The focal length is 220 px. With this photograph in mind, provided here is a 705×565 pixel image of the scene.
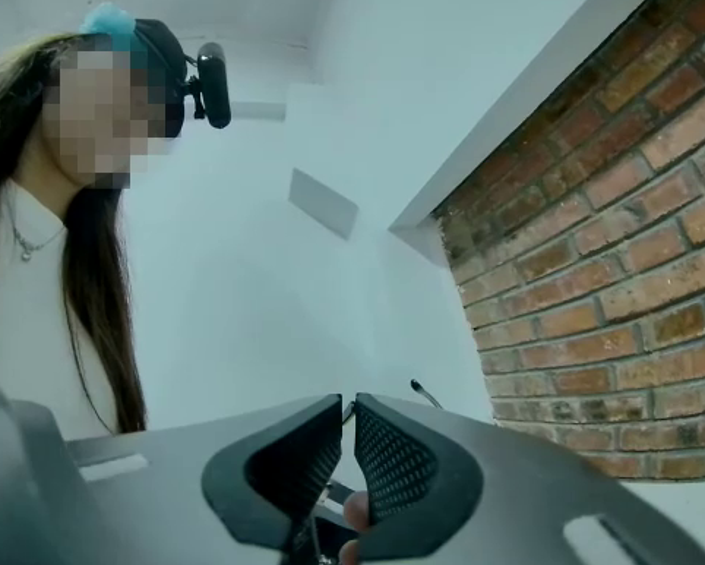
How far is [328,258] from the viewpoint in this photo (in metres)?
0.672

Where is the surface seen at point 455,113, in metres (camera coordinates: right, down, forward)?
(0.183, -0.304, 0.317)

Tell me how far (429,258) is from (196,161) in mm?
929

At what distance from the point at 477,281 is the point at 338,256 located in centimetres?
40.4

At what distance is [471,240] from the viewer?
0.513 meters

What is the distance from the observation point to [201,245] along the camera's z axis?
595 millimetres

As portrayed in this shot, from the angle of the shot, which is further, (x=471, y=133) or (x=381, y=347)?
(x=381, y=347)

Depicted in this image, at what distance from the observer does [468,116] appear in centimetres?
29.7

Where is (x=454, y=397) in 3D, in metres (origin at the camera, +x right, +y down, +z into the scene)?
(0.246, 0.278, 0.469)

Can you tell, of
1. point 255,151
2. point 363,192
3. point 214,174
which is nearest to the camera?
point 363,192

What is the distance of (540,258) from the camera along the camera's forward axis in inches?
13.94

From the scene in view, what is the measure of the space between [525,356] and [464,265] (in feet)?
0.879

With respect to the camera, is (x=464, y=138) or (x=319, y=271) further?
(x=319, y=271)

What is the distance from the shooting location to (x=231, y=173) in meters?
0.713

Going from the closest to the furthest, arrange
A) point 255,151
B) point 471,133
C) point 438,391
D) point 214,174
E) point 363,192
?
point 471,133
point 438,391
point 363,192
point 214,174
point 255,151

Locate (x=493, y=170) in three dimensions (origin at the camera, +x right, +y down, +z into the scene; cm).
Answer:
(32.3, -25.9, 42.4)

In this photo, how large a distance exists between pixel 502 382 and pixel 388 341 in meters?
0.303

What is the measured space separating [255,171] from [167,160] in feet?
1.348

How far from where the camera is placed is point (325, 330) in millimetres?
595

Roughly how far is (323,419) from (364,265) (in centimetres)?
54.8

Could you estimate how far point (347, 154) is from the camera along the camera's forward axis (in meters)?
0.656

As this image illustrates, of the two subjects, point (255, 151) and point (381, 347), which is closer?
point (381, 347)

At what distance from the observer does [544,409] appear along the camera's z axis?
33.3 centimetres
